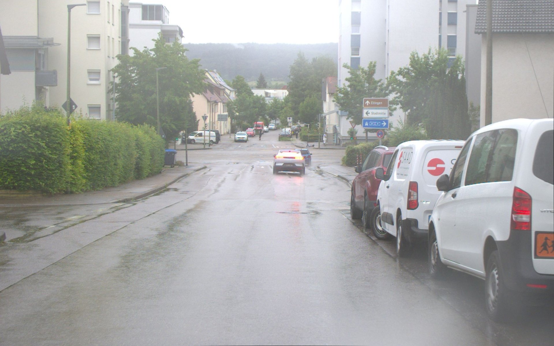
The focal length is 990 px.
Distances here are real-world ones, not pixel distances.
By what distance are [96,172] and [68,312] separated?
2533 cm

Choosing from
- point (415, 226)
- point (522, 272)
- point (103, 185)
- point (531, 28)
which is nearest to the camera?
point (522, 272)

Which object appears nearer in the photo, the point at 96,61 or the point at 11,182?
the point at 11,182

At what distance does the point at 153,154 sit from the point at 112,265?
112 feet

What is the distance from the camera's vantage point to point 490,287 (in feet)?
29.0

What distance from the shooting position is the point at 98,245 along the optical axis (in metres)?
16.2

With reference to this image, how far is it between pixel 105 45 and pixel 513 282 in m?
71.3

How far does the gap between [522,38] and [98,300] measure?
40.8 metres

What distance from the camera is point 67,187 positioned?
31094 mm

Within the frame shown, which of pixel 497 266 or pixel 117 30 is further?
pixel 117 30

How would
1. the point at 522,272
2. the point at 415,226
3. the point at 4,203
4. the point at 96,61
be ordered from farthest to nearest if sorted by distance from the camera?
the point at 96,61 → the point at 4,203 → the point at 415,226 → the point at 522,272

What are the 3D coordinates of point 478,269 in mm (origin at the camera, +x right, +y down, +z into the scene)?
(2102, 1026, 10220)

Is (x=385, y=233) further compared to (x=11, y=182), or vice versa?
(x=11, y=182)

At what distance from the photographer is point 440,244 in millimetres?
12595

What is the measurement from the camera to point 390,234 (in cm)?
1773

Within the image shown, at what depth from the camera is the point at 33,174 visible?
29.3 metres

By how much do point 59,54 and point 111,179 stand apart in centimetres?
4261

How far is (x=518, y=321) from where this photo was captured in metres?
8.56

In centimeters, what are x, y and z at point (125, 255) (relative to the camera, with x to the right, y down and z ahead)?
(-227, 129, 1503)

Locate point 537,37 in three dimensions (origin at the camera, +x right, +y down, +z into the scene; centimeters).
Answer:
(1268, -631, 4773)

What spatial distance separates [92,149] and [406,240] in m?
20.3

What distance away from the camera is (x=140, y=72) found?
78423 millimetres

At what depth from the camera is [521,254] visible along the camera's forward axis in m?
8.58
